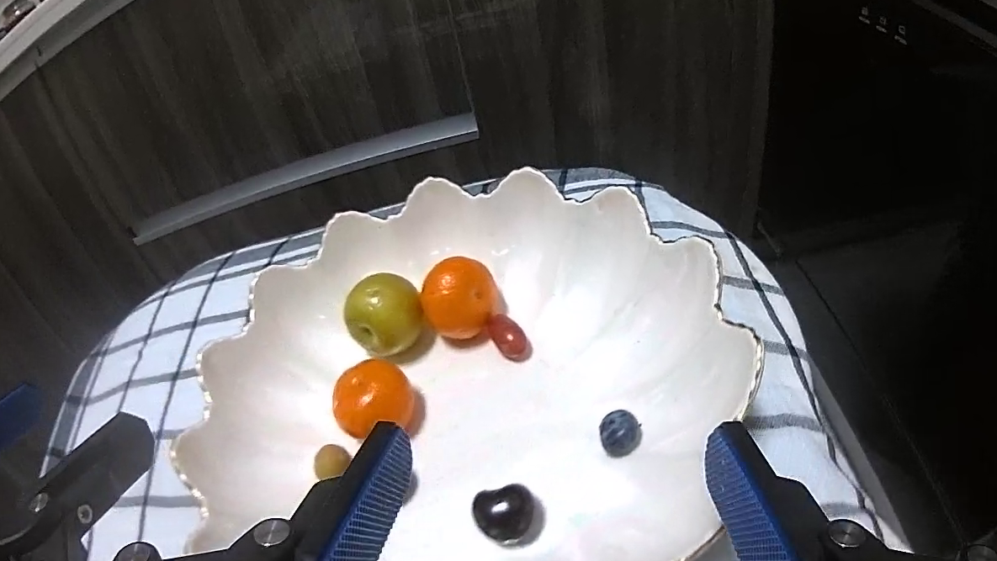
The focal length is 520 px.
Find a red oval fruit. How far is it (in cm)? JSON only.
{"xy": [506, 336], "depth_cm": 28.1}
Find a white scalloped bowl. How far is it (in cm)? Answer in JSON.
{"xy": [618, 309], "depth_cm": 28.0}
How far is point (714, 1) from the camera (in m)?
0.572
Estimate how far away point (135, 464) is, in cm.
10.5
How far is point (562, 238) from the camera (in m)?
0.301
